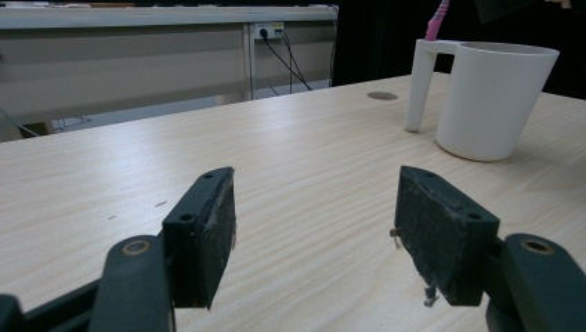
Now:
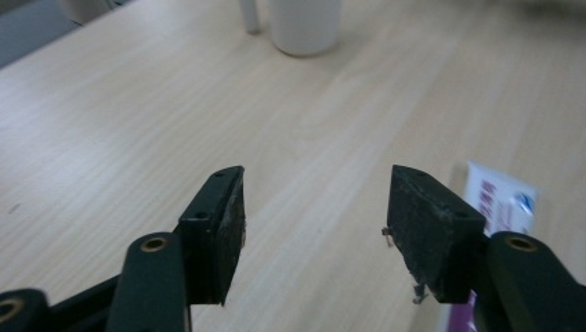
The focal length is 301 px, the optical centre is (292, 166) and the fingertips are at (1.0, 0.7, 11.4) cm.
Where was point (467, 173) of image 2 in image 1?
out of view
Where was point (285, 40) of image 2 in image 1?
[451, 139]
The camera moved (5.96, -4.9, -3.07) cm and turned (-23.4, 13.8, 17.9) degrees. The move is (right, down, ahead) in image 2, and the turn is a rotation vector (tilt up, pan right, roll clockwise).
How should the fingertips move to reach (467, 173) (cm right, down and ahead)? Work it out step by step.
Match in image 1: out of view, so can't triangulate
Estimated depth: about 21.6 cm
Right of the camera = (x - centre x) * depth / focal length = (467 - 292) * 21.6 / 301 = 12.6 cm
Down from the camera = (y - centre y) * depth / focal length = (173 - 166) * 21.6 / 301 = 0.5 cm
From the fingertips = (right, down, depth) - fingertips = (12.6, 0.5, 21.6) - (1.0, 0.7, 11.4) = (11.6, -0.2, 10.2) cm
Would the fingertips close on that exact spot? no
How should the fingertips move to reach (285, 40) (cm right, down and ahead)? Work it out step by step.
Match in image 1: (451, 139)
Lens distortion: small
With the camera's turn undone = (451, 139) rotated by (23.4, -13.8, -17.9) degrees = (348, -29)
Shift in y = -29 - 40 = -69 px
Pixels from centre = -29 - 166 = -195 px
Depth = (focal length * move down - pixels from centre * move ahead) / shift = (301 * (-4.9) - (-195) * (-3.07)) / (-69) = (-1474.9 - 598.65) / (-69) = -2073.55 / (-69) = 30.1 cm
Right of the camera = (x - centre x) * depth / focal length = (285 - 292) * 30.1 / 301 = -0.7 cm
Down from the camera = (y - centre y) * depth / focal length = (40 - 166) * 30.1 / 301 = -12.6 cm
From the fingertips = (right, down, depth) - fingertips = (-0.7, -12.6, 30.1) - (1.0, 0.7, 11.4) = (-1.7, -13.3, 18.7) cm
Would the fingertips close on that exact spot? no
